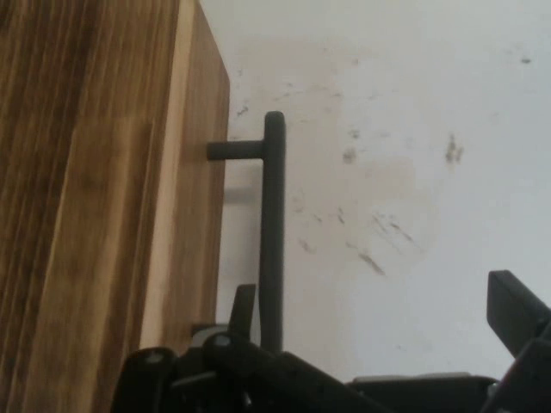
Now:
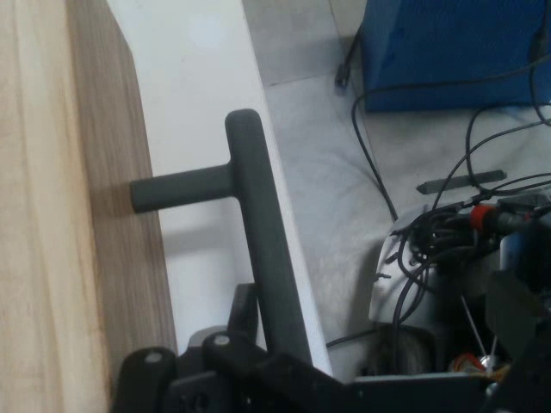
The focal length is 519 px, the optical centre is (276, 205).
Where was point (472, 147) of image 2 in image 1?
out of view
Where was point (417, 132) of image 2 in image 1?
out of view
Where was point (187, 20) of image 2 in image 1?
out of view
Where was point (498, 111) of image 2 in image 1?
out of view
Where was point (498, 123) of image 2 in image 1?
out of view
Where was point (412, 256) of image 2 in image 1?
out of view
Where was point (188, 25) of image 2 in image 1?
out of view
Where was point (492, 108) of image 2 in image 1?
out of view
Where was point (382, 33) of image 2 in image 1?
out of view
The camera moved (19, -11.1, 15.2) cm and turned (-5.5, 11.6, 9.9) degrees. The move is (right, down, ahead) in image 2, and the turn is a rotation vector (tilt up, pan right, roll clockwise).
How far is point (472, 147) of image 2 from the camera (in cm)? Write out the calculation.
Same point in image 1: out of view, so can't triangulate
Depth ≈ 87.1 cm
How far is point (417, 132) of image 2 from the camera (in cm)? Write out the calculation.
Same point in image 1: out of view, so can't triangulate
Depth ≈ 87.8 cm
